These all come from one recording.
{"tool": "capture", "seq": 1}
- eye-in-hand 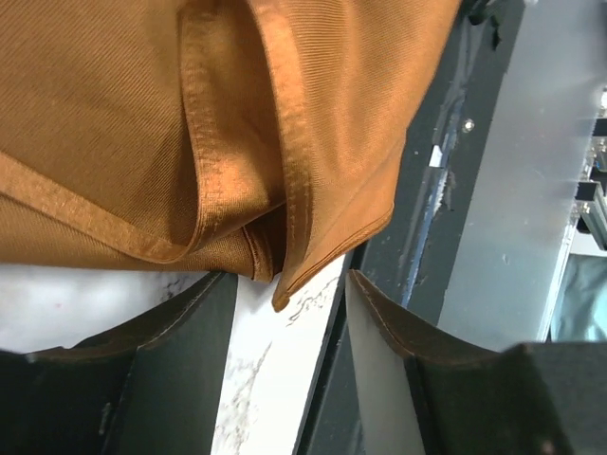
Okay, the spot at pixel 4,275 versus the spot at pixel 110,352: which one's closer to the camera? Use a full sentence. Of the spot at pixel 110,352 and the spot at pixel 4,275, the one nearer the lens is the spot at pixel 110,352.
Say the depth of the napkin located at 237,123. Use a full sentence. Seen from the camera, the napkin located at 237,123 lies at a depth of 11.5 centimeters.
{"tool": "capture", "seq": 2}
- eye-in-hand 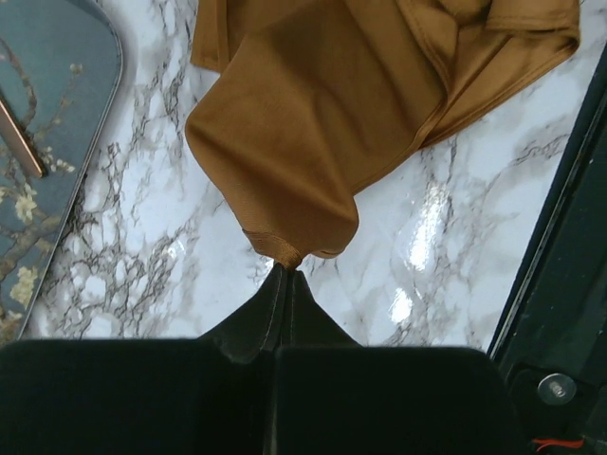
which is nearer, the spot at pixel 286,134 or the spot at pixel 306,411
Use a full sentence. Comparing the spot at pixel 286,134 and the spot at pixel 306,411, the smaller distance from the camera belongs to the spot at pixel 306,411.
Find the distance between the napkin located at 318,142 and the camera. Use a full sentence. The napkin located at 318,142 appears at a camera distance of 19.7 centimeters.
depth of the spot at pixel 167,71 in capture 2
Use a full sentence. The estimated depth of the spot at pixel 167,71 in capture 2 from the camera is 29.6 centimeters.
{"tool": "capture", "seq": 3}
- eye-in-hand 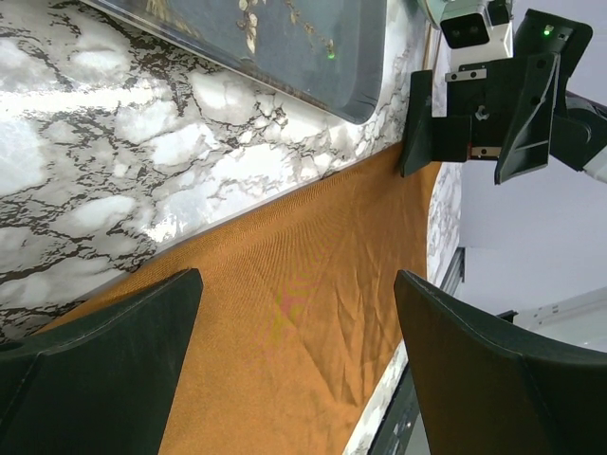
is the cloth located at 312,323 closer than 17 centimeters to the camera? No.
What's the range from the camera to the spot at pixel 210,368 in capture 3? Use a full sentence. The spot at pixel 210,368 in capture 3 sits 16.7 centimeters from the camera.
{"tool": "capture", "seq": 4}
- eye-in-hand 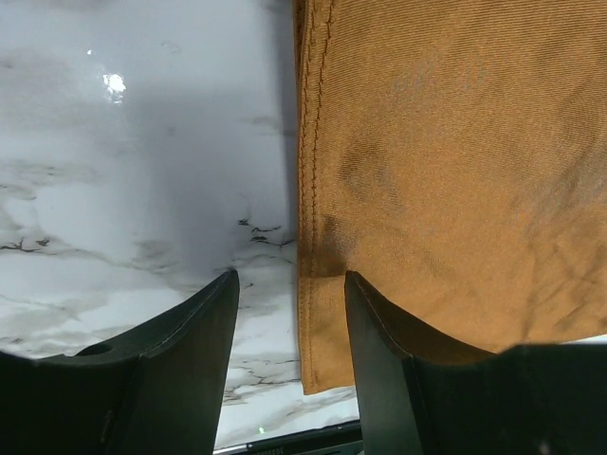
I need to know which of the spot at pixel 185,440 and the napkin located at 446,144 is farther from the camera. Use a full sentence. For the spot at pixel 185,440 versus the napkin located at 446,144, the deeper object is the napkin located at 446,144.
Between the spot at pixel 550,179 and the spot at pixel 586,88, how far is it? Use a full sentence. Going straight from the spot at pixel 586,88 to the spot at pixel 550,179 covers 3.6 centimeters.
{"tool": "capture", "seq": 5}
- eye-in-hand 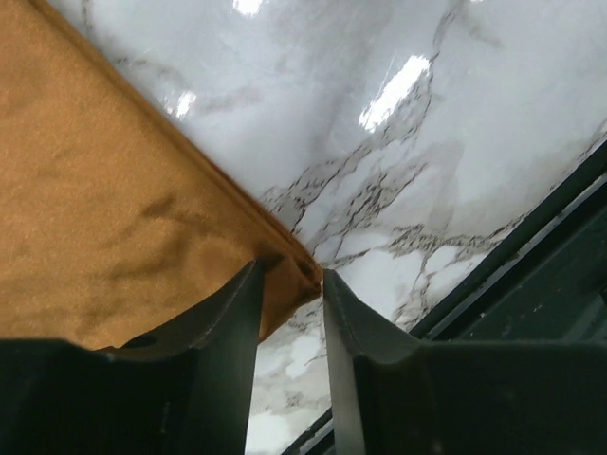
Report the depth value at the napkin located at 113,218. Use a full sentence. The picture puts the napkin located at 113,218 at a depth of 14.7 centimeters.
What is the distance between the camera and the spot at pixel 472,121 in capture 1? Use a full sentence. The range from the camera to the spot at pixel 472,121 in capture 1 is 29.6 centimeters.
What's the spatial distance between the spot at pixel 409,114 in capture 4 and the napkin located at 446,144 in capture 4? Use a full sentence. The estimated distance from the napkin located at 446,144 in capture 4 to the spot at pixel 409,114 in capture 4 is 1.9 centimeters.
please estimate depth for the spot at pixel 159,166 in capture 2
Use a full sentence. The spot at pixel 159,166 in capture 2 sits 31.4 centimeters from the camera.
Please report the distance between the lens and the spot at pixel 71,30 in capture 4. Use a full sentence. The spot at pixel 71,30 in capture 4 has a depth from the camera of 8.4 centimeters.
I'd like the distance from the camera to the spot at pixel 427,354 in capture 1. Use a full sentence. From the lens, the spot at pixel 427,354 in capture 1 is about 6.7 centimeters away.
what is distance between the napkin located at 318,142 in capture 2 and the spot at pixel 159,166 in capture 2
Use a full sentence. Between the napkin located at 318,142 in capture 2 and the spot at pixel 159,166 in capture 2, the distance is 17.5 centimeters.
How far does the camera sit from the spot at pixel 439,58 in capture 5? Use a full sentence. The picture puts the spot at pixel 439,58 in capture 5 at a depth of 13.9 centimeters.
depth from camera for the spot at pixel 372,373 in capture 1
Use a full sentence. The spot at pixel 372,373 in capture 1 lies at roughly 7.9 centimeters from the camera.
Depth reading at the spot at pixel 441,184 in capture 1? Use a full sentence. Relative to the camera, the spot at pixel 441,184 in capture 1 sits at a depth of 27.7 centimeters.
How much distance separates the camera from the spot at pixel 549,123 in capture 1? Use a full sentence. The depth at the spot at pixel 549,123 in capture 1 is 44.0 centimeters.
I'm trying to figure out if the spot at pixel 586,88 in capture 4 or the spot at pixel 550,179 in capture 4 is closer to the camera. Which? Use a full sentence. For the spot at pixel 586,88 in capture 4 versus the spot at pixel 550,179 in capture 4, closer to the camera is the spot at pixel 586,88 in capture 4.
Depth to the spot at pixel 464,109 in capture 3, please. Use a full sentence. The spot at pixel 464,109 in capture 3 has a depth from the camera of 39.9 centimeters.
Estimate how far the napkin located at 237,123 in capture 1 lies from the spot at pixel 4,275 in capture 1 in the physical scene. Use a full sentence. Between the spot at pixel 4,275 in capture 1 and the napkin located at 237,123 in capture 1, the distance is 8.2 centimeters.
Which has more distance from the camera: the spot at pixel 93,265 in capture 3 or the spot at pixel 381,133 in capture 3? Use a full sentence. Ranking the spot at pixel 381,133 in capture 3 and the spot at pixel 93,265 in capture 3 by depth, the farther comes out as the spot at pixel 381,133 in capture 3.
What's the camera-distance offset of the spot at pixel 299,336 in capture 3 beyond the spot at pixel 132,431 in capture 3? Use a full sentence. Depth-wise, the spot at pixel 299,336 in capture 3 exceeds the spot at pixel 132,431 in capture 3 by 13.4 centimeters.
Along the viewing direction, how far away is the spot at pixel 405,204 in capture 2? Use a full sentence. The distance from the camera to the spot at pixel 405,204 in capture 2 is 29.9 centimeters.
